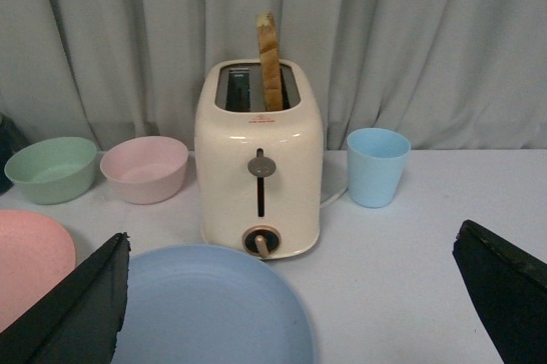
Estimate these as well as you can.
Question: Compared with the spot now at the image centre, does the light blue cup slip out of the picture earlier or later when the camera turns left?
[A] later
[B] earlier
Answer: [B] earlier

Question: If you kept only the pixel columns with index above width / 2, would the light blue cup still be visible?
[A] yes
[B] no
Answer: [A] yes

